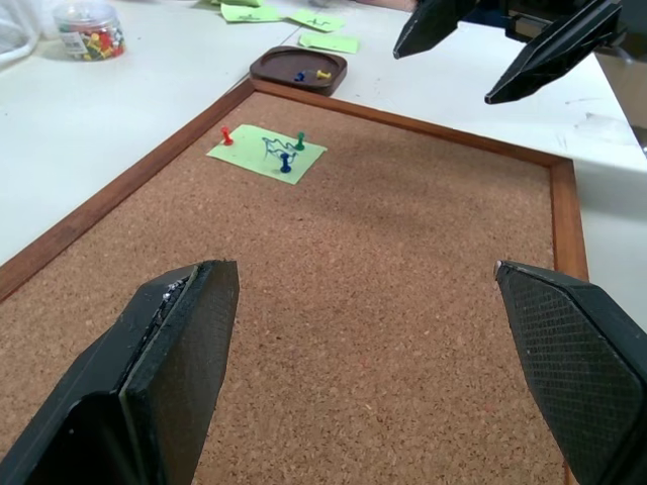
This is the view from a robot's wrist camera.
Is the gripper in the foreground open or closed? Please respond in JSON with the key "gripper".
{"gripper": "open"}
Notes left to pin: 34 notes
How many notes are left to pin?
34 notes
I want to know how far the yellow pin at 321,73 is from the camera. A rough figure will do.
I'd say 409 mm.
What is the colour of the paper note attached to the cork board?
Light green
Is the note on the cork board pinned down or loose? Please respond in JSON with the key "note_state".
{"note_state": "pinned down"}
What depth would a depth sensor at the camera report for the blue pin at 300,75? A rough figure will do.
I'd say 400 mm.
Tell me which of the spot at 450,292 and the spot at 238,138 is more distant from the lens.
The spot at 238,138, by depth.
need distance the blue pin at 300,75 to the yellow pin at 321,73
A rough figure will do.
Roughly 24 mm.
